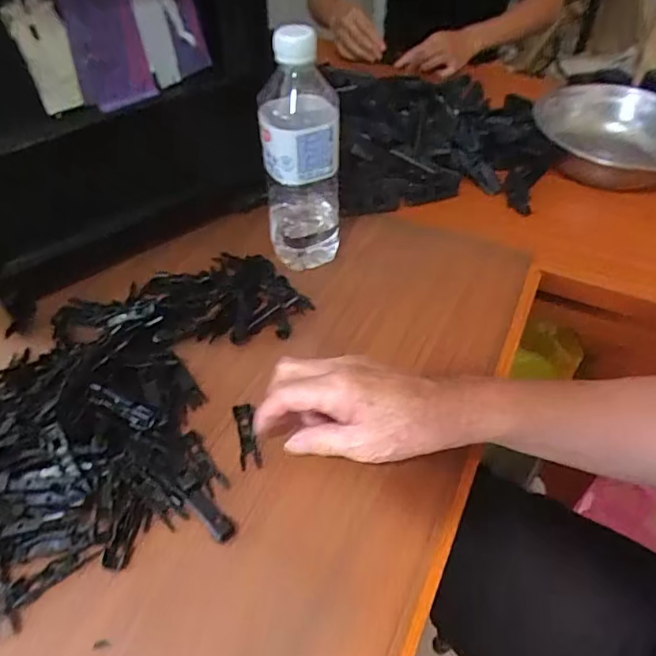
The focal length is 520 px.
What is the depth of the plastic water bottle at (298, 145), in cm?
46.5
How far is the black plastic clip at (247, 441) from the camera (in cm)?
39.6
